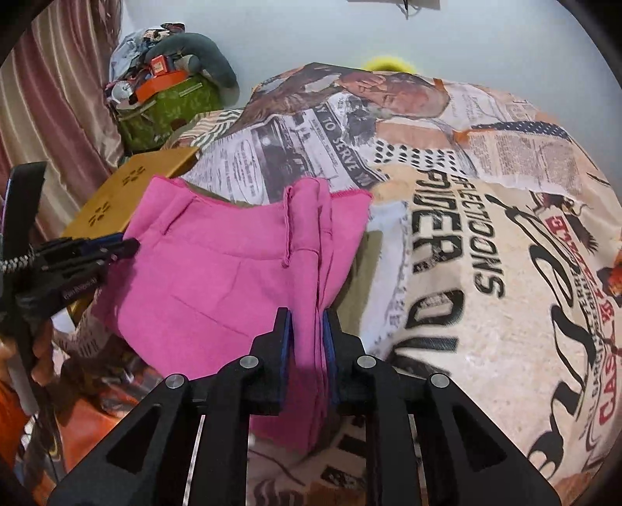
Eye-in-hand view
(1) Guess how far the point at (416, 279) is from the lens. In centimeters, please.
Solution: Looking through the camera, the point at (416, 279) is about 15.1 cm away.
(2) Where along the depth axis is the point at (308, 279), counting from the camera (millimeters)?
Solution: The point at (308, 279) sits 118 mm from the camera.
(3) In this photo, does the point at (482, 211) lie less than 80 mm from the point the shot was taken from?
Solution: no
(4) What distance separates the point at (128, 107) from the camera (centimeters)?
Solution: Along the camera's viewing axis, the point at (128, 107) is 86.0 cm out.
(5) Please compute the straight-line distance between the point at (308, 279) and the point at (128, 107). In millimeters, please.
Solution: From the point at (308, 279) to the point at (128, 107) it is 1485 mm.
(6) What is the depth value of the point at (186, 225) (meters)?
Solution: In this image, the depth of the point at (186, 225) is roughly 0.199 m.
